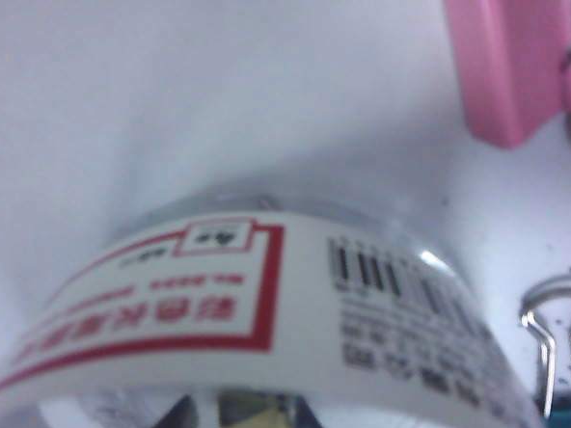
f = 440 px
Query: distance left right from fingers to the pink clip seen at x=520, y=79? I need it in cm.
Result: right: 4.2 centimetres
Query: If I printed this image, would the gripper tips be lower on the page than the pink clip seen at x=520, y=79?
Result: yes
